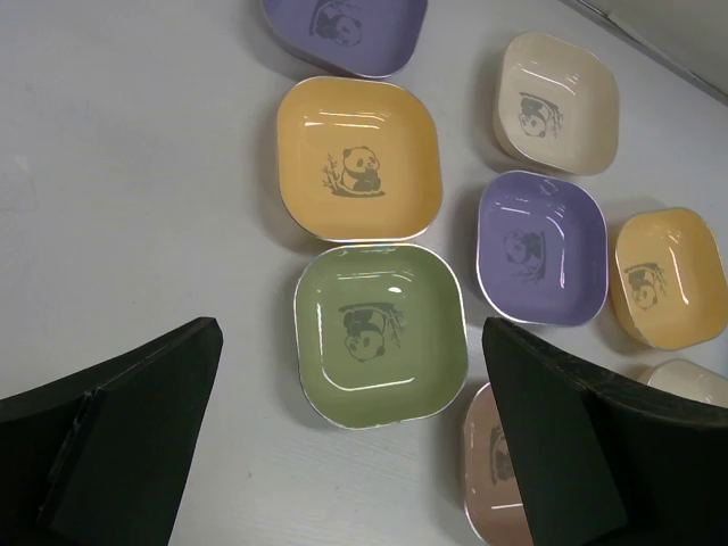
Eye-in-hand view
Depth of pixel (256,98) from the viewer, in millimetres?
Depth: 385 mm.

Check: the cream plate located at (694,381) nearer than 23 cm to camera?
No.

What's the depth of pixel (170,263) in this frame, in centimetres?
About 34 cm from the camera.

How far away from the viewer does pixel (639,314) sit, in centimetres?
I'd say 47 cm.

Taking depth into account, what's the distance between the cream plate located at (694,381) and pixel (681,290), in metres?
That's roughly 0.10 m.

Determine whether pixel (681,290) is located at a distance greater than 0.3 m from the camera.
Yes.

